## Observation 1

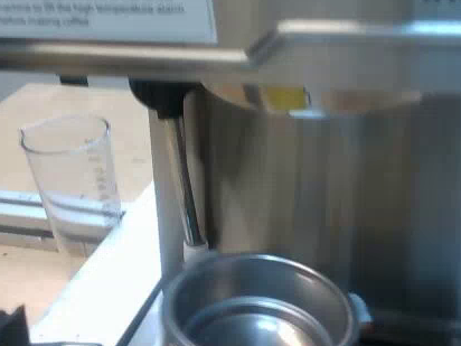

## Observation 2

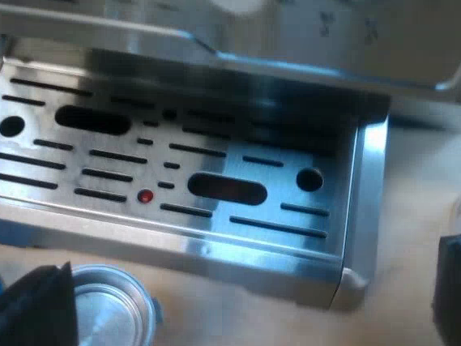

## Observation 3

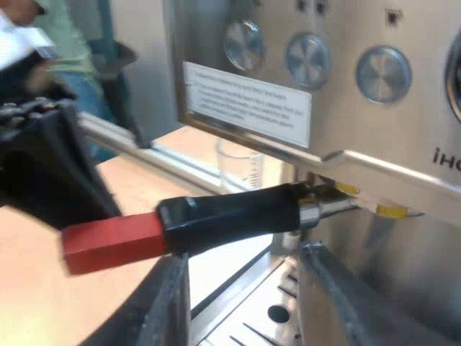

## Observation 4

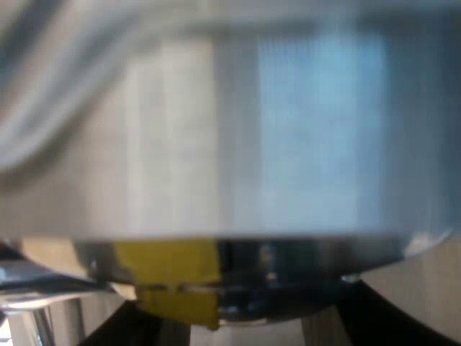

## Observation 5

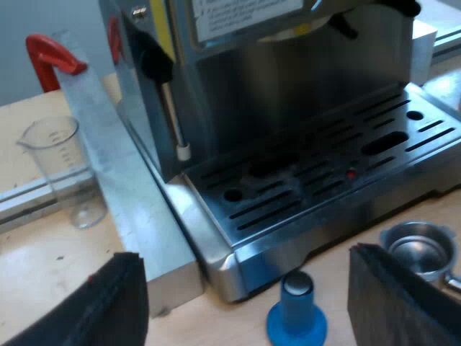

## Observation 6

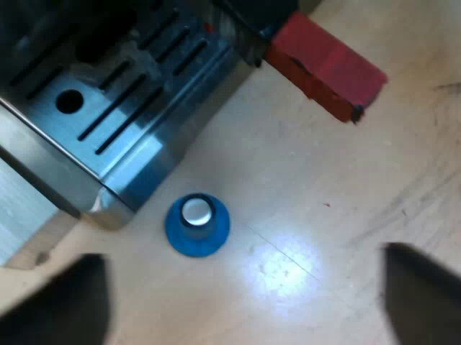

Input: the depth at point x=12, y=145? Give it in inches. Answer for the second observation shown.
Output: I'd say 14 inches.
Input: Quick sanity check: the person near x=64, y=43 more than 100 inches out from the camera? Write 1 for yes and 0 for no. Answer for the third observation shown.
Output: 0
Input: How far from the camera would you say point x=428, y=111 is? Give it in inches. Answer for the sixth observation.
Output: Its depth is about 15 inches.
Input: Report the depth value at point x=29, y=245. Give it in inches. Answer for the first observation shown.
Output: Its depth is about 20 inches.
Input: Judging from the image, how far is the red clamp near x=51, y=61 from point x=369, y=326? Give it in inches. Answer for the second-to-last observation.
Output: 25 inches or so.
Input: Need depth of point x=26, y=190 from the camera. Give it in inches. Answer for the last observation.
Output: Depth: 12 inches.
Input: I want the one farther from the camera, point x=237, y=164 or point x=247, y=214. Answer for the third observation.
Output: Probably point x=237, y=164.
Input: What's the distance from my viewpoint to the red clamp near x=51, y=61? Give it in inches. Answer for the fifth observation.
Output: Looks like 25 inches.
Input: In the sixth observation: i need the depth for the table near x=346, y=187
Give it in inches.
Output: About 14 inches from the camera.
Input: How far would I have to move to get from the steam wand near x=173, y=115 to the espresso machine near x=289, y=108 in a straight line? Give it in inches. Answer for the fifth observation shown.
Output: My estimate is 5 inches.
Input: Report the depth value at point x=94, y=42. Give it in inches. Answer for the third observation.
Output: 54 inches, roughly.
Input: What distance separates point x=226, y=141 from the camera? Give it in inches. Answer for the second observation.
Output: Around 14 inches.
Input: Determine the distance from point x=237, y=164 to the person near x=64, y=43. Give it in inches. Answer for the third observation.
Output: Estimated: 38 inches.
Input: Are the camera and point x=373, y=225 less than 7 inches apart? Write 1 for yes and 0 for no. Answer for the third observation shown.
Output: 0
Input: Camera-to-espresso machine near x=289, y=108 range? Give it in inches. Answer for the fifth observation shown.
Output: That's 18 inches.
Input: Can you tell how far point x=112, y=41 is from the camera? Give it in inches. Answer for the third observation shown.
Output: I'd estimate 53 inches.
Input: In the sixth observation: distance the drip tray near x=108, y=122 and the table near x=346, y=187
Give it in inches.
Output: About 8 inches apart.
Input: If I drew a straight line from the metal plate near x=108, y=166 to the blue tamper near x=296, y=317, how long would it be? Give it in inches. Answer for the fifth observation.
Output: Straight line: 10 inches.
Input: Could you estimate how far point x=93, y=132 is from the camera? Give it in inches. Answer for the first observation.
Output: About 17 inches from the camera.
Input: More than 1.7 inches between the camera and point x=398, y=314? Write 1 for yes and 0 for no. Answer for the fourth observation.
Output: 1
